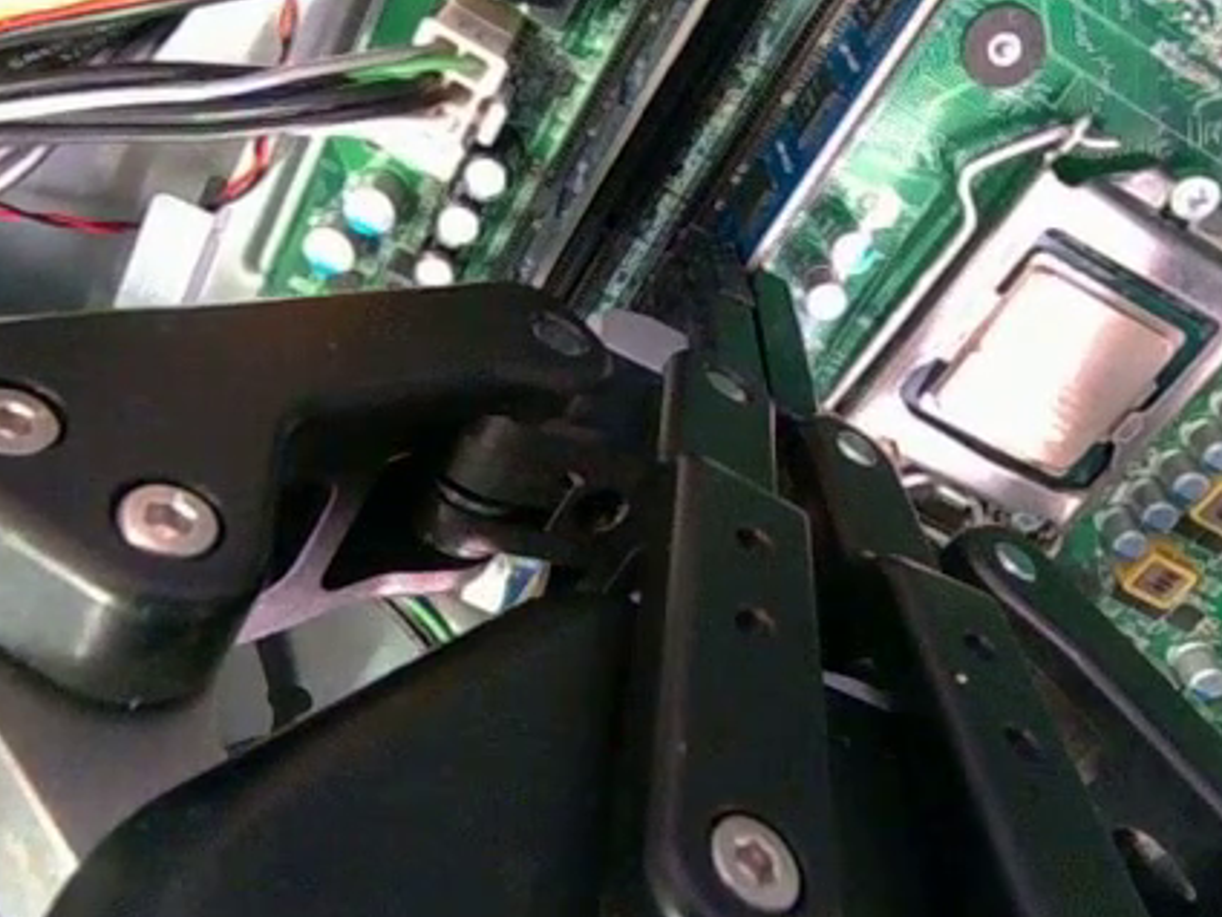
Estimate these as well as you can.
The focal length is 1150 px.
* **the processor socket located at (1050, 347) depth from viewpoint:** 18cm
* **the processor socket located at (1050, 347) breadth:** 5cm
